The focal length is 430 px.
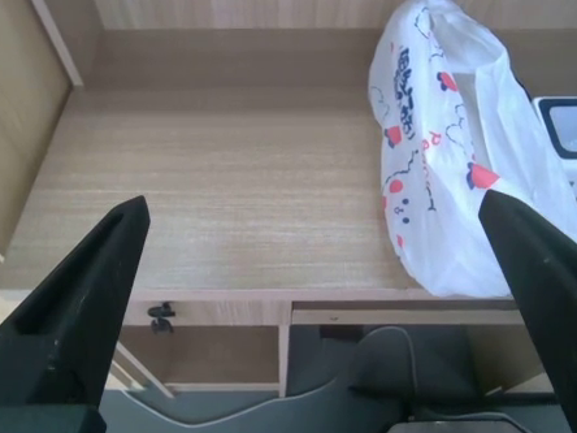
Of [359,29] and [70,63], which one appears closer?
[70,63]

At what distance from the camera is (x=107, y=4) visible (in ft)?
1.92

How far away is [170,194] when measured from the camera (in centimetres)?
44.7

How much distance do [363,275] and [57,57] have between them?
1.467 ft

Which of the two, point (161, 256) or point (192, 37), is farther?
point (192, 37)

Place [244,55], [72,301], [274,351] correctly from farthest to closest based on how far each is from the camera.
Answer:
[274,351] → [244,55] → [72,301]

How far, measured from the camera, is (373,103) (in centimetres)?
51.6

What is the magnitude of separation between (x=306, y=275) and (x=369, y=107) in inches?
9.88

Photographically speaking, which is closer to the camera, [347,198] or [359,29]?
[347,198]

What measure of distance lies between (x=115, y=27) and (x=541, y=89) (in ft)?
1.95

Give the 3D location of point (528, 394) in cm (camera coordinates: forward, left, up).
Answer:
(95.7, -53.2, -39.6)

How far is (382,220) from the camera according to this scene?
44.2 centimetres

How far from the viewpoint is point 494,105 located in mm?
429

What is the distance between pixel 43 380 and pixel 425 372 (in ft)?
3.33

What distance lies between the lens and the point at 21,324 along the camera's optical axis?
80 mm

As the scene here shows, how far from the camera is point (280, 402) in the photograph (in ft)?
3.03

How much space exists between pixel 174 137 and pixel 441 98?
0.29 metres

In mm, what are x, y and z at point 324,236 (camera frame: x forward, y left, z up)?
(428, -35, -20)

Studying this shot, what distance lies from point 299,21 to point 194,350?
645 mm

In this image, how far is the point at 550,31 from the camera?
653mm

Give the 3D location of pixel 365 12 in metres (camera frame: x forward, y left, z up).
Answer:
(0.614, -0.109, 0.288)

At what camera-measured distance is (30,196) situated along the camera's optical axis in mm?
438

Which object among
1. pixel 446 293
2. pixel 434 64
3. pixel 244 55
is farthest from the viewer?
pixel 244 55
